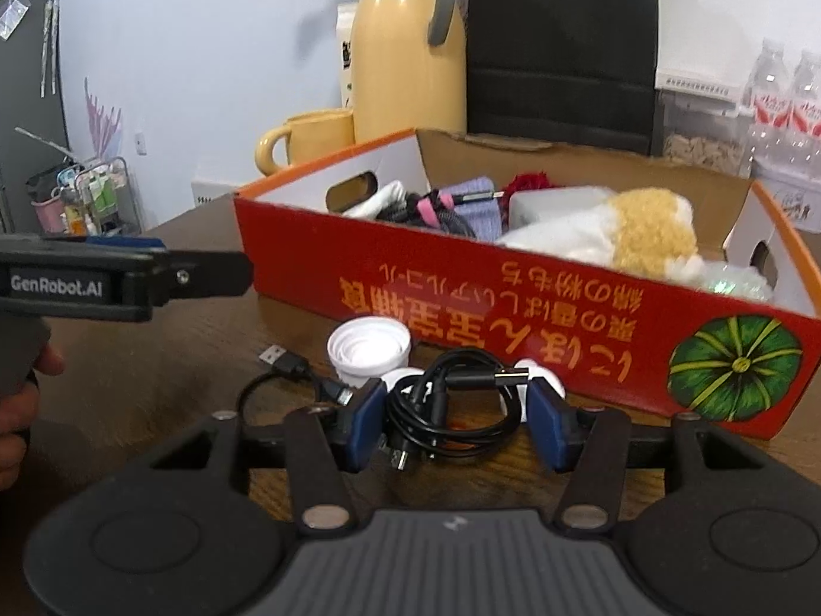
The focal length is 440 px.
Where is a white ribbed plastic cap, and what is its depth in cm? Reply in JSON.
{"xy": [369, 346], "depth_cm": 21.2}
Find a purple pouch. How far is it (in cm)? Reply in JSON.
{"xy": [480, 206], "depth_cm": 29.8}
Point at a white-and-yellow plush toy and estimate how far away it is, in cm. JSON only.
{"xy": [634, 230], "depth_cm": 19.0}
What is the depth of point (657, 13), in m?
0.40
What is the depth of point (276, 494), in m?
0.15
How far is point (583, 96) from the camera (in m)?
0.50
